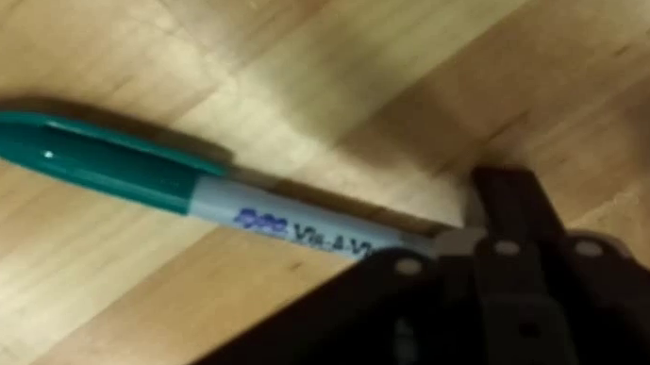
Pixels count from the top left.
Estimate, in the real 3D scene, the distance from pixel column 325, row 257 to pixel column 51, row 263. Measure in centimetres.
About 6.8cm
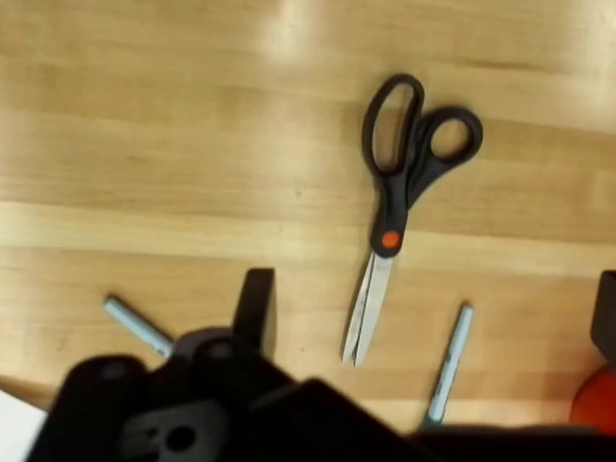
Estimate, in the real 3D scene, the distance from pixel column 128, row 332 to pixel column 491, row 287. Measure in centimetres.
About 24.2cm
